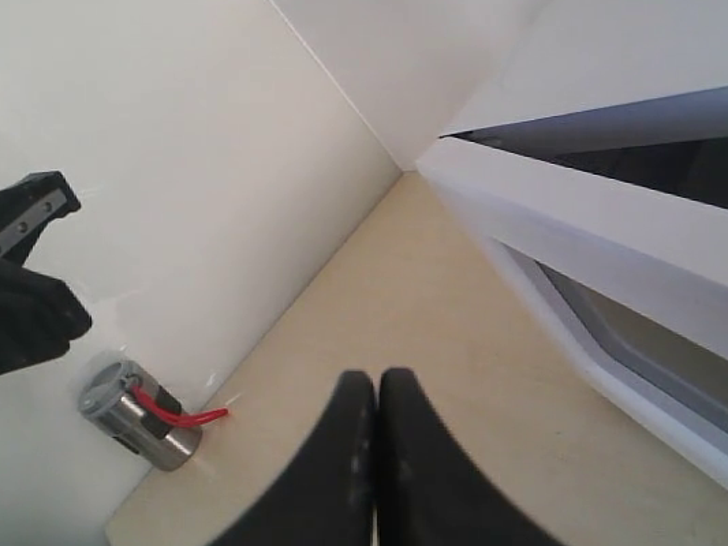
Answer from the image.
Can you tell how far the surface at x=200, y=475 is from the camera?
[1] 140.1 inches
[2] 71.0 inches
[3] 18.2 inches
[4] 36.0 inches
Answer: 4
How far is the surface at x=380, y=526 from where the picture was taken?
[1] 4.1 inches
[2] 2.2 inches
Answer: 1
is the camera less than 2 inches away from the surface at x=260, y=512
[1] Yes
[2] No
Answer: 2
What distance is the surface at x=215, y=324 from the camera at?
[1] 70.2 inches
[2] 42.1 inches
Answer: 2
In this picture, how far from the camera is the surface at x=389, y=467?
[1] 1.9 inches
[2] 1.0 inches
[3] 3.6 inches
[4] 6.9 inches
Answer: 3
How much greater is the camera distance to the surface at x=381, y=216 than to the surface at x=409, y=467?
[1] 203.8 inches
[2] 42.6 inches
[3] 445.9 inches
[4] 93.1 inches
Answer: 2
